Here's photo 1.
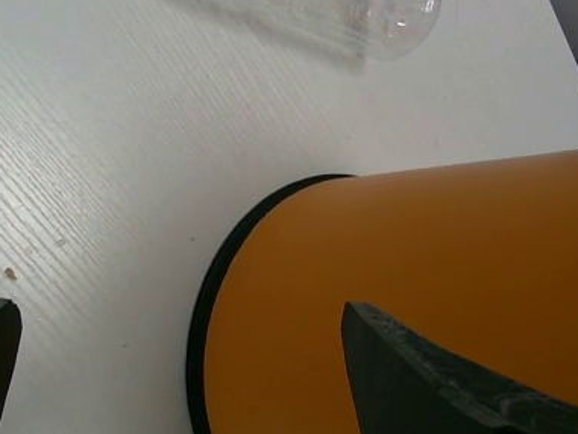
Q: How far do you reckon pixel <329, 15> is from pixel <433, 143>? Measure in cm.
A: Around 13.8 centimeters.
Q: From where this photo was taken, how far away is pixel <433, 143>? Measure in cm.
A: Roughly 45.6 centimeters from the viewpoint.
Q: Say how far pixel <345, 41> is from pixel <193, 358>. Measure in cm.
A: Roughly 21.4 centimeters in a straight line.
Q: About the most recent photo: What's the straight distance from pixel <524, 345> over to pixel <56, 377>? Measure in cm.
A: About 21.0 centimeters, straight-line.
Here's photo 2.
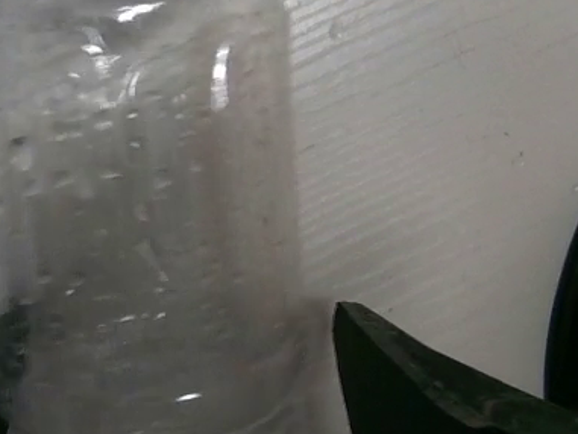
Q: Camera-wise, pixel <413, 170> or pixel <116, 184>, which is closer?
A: Pixel <116, 184> is closer to the camera.
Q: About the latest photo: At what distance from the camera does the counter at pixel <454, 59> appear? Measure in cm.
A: Maybe 15.6 centimeters.
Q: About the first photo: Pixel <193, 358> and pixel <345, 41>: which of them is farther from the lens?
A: I'd go with pixel <345, 41>.
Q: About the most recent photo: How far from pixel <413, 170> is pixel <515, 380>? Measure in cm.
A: I'd say 6.9 centimeters.
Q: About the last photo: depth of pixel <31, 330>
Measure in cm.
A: 13.4 centimeters, roughly.
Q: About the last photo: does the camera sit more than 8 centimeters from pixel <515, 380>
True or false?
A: true
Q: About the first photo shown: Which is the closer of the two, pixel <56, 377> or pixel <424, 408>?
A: Pretty sure it's pixel <424, 408>.
